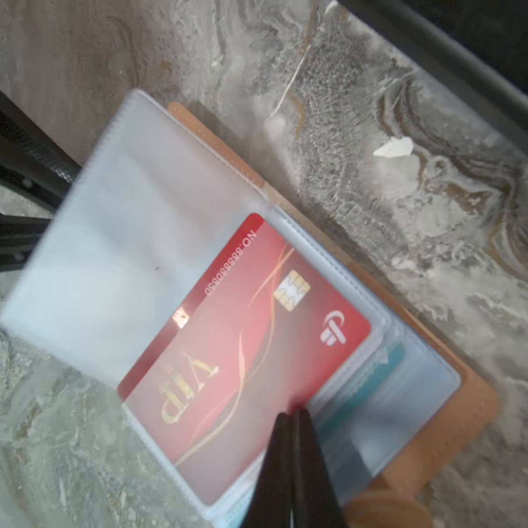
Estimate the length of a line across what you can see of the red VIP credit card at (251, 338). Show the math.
Physical size ≈ 8.4 cm
Edges: (156, 442), (315, 269)
Size in pixels = sqrt((315 - 156)^2 + (442 - 269)^2) = 235 px
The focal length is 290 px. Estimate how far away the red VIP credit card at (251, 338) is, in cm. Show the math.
Distance from the camera = focal length * physical size / size in pixels = 290 * 8.4 / 235 = 10.4 cm
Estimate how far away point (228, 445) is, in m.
0.10
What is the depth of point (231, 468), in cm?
10.2
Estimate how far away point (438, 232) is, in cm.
9.8
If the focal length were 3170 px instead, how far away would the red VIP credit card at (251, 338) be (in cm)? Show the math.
Distance from the camera = focal length * physical size / size in pixels = 3170 * 8.4 / 235 = 113.3 cm
